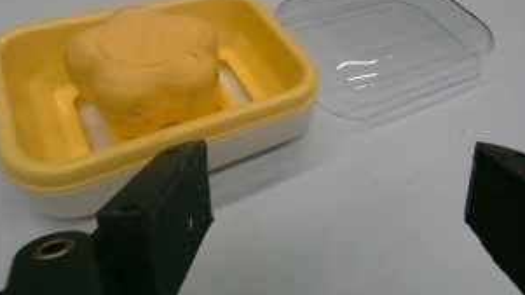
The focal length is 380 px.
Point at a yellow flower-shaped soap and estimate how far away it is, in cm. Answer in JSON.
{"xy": [140, 60], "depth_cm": 15.0}
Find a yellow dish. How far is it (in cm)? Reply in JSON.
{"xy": [61, 168], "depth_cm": 12.7}
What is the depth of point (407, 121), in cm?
21.4
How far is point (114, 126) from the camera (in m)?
0.154
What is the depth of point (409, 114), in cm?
21.8
